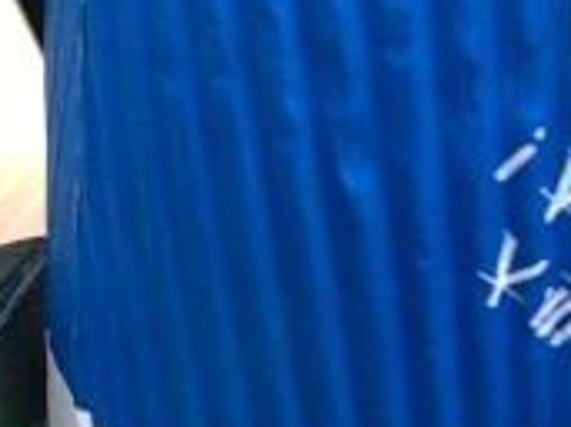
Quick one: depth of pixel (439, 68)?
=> Roughly 4.7 cm
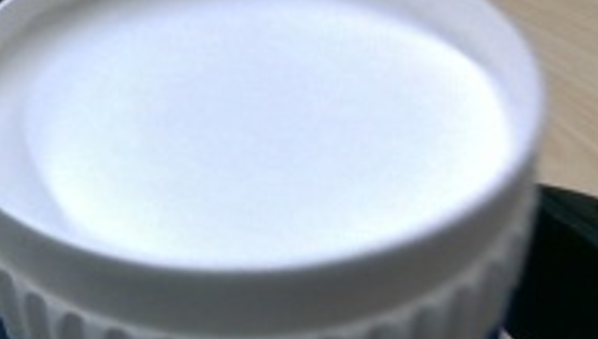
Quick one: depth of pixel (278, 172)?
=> Roughly 6.8 cm
